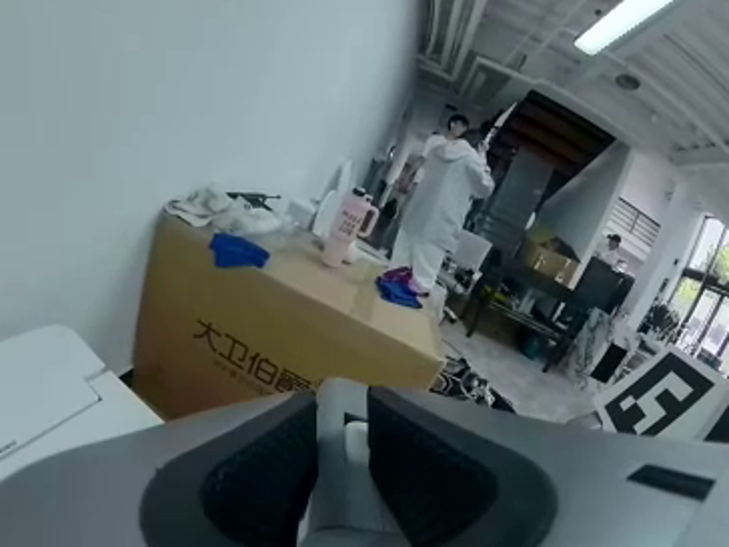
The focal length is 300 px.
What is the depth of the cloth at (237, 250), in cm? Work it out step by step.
Real size ≈ 13.2 cm
Endpoints: (213, 250), (267, 250)
Size in the image = 267 - 213 = 54 px
Depth = focal length * real size / size in the image = 300 * 13.2 / 54 = 73.3 cm
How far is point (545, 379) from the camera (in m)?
2.54
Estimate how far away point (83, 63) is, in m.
0.36
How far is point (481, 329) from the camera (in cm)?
304.6
